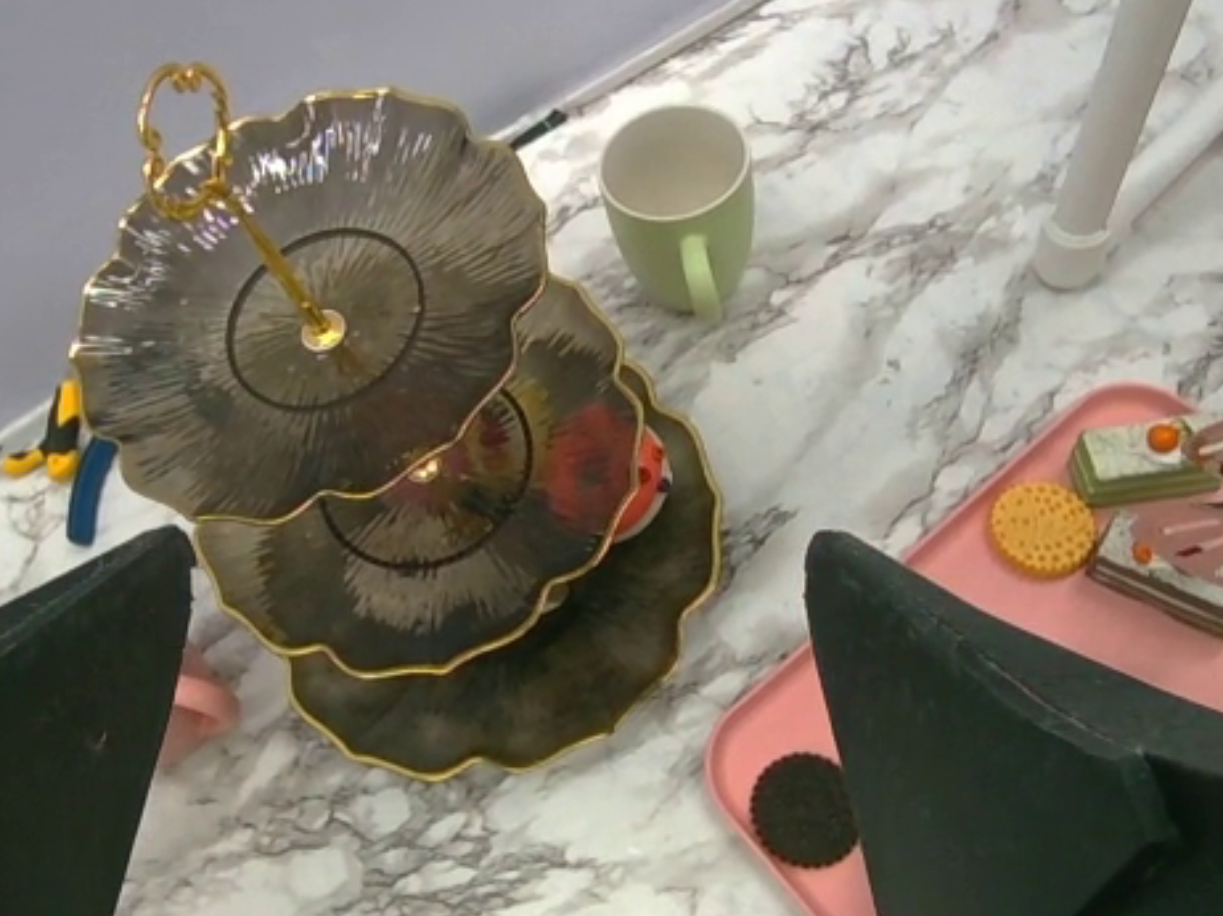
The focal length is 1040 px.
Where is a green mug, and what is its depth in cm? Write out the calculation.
Location: (679, 168)
Edge pixels: (677, 107), (677, 308)
Size in pixels = 308 - 107 = 201 px
Physical size ≈ 11.1 cm
Depth = focal length × physical size / size in pixels = 1040 × 11.1 / 201 = 57.4 cm
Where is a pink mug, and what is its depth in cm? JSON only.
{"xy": [207, 710], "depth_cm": 47.8}
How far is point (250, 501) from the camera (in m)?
0.328
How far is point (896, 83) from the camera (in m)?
0.670
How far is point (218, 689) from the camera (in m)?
0.485
